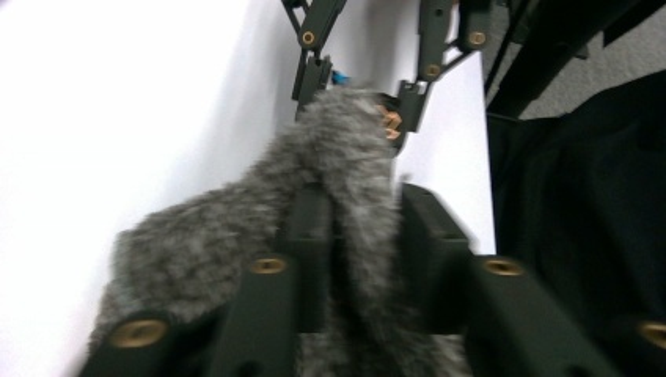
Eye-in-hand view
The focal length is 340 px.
deeper object, pixel x=33, y=101 vs the grey cloth at x=237, y=236 = pixel x=33, y=101
deeper object, pixel x=49, y=190 vs pixel x=300, y=215 = pixel x=49, y=190
deeper object, pixel x=602, y=193 vs pixel x=349, y=44 = pixel x=602, y=193
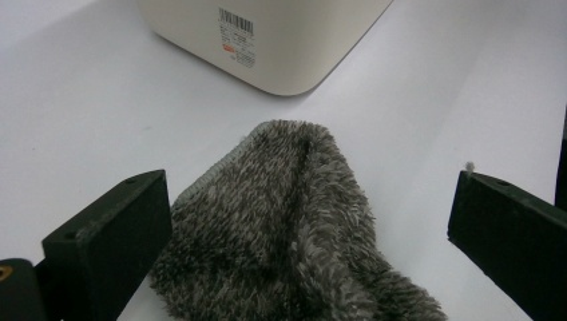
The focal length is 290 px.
deeper object, pixel x=368, y=290 vs the barcode label at x=236, y=36 = the barcode label at x=236, y=36
deeper object, pixel x=159, y=272 vs pixel x=261, y=187 = pixel x=261, y=187
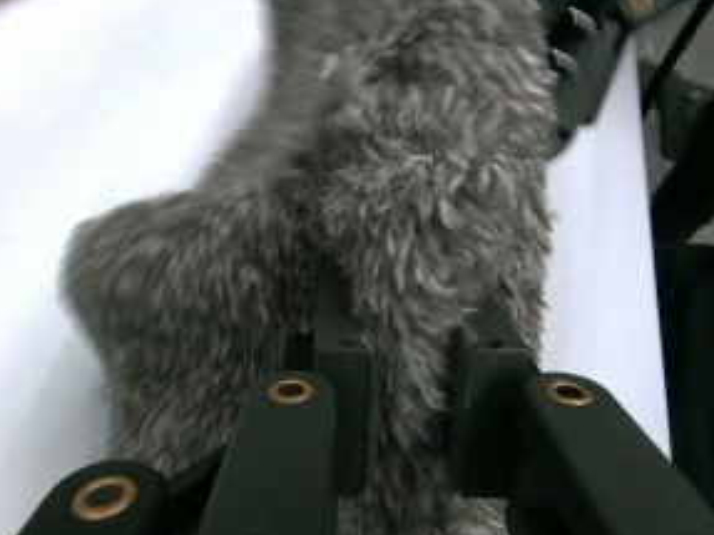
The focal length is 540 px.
deeper object, pixel x=663, y=130 vs the grey cloth at x=419, y=195 = pixel x=663, y=130
deeper object, pixel x=36, y=451 vs pixel x=299, y=359 = pixel x=36, y=451
